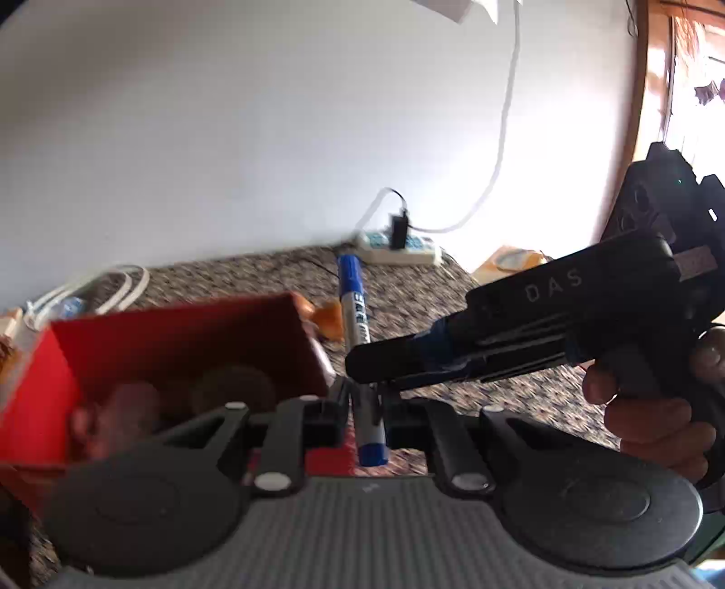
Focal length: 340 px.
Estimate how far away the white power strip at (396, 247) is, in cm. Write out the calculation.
Actual span ≈ 17.9 cm
Edges: (357, 246), (441, 250)
Span in the image = √((441 − 357)² + (250 − 246)²) = 84 px
Distance from the camera = focal length × actual span / span in the image = 340 × 17.9 / 84 = 72.5 cm
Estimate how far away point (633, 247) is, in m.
0.086
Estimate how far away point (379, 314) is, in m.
0.543
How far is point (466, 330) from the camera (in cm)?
11.6
